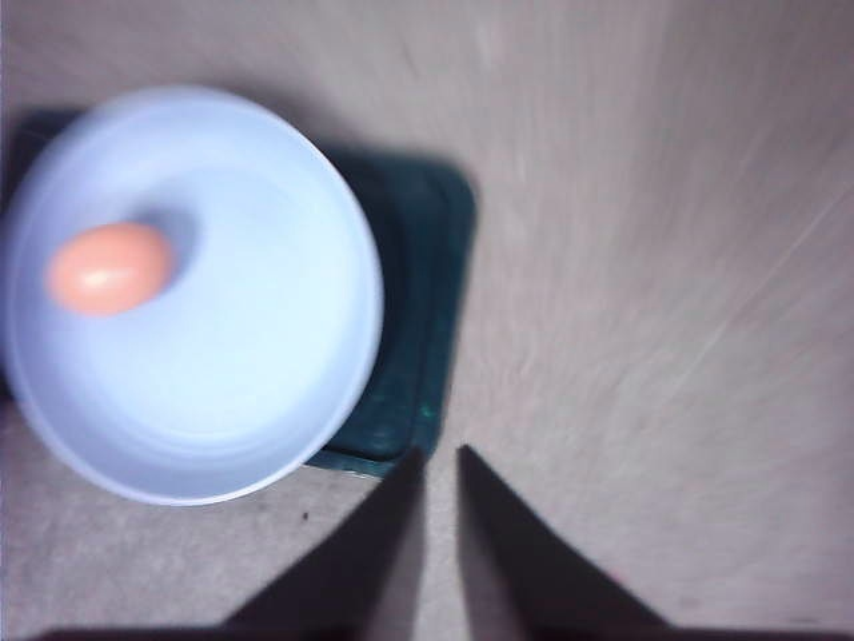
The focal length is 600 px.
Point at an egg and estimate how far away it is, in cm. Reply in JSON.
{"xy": [111, 267], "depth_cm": 27.1}
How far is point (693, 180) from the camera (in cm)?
28.5
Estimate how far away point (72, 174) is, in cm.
29.8
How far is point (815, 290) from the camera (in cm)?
27.7
